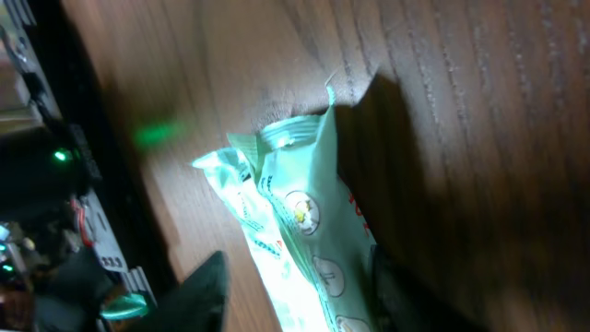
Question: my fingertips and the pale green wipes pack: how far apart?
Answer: 2.7 cm

